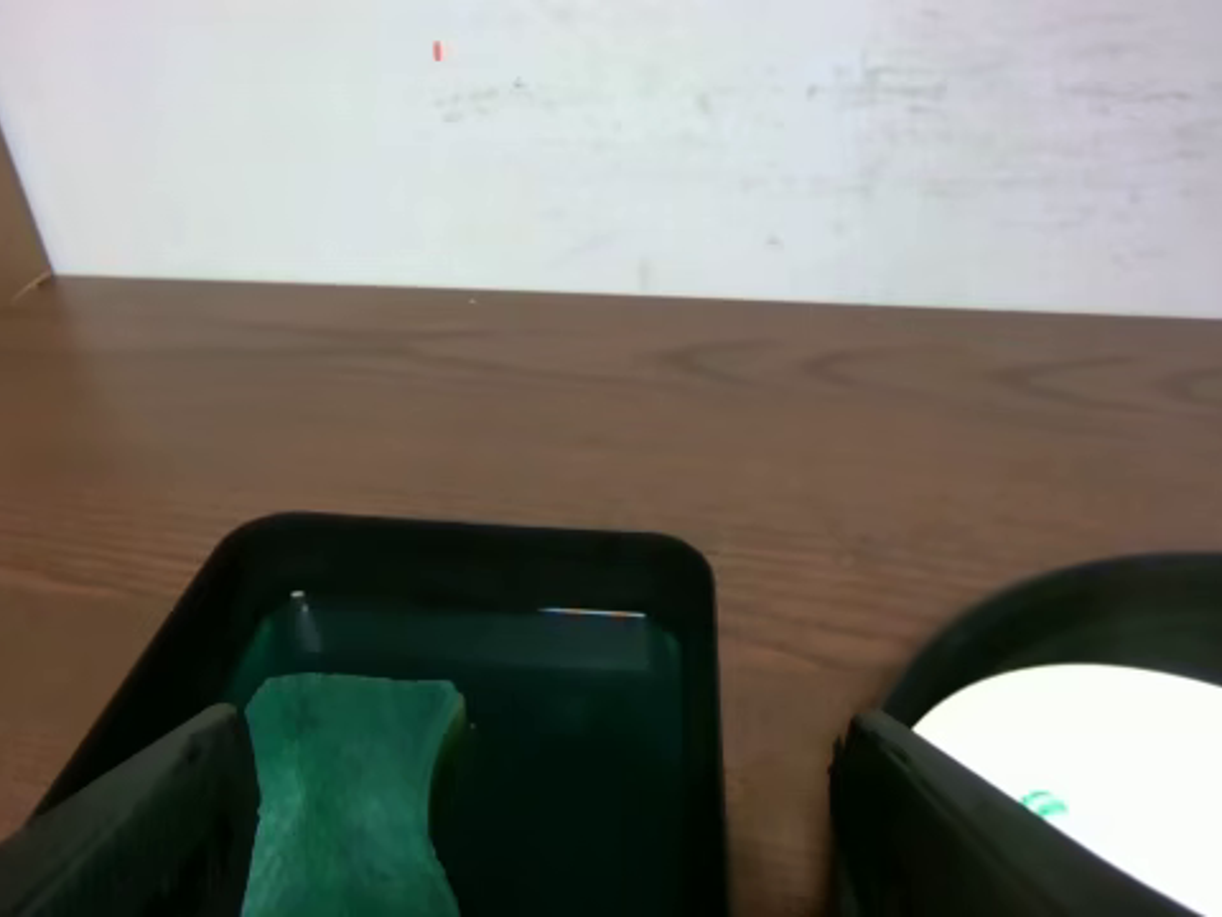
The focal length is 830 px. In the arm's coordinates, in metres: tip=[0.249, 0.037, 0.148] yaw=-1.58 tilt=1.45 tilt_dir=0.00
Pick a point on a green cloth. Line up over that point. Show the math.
Green cloth: pixel (350, 734)
Where the gripper would land: below the image
Gap right in the image ≈ -0.064 m
Gap up in the image ≈ 0.106 m
Image right, in the arm's axes = (cos(yaw), sin(yaw)) = (cos(-1.58), sin(-1.58)) = (-0.009, -1.000)
Image up, in the arm's axes = (-sin(yaw), cos(yaw)) = (1.000, -0.009)
Move = gap right · image right + gap up · image up = -0.064 · (-0.009, -1.000) + 0.106 · (1.000, -0.009) = (0.107, 0.063) m
Goal = tip + move = (0.249, 0.037) + (0.107, 0.063) = (0.356, 0.100) m
Distance to move = √(0.107² + 0.063²) = 0.124 m
Lined up before moving (within 0.02 m)? 0.124 ≥ 0.02, so no
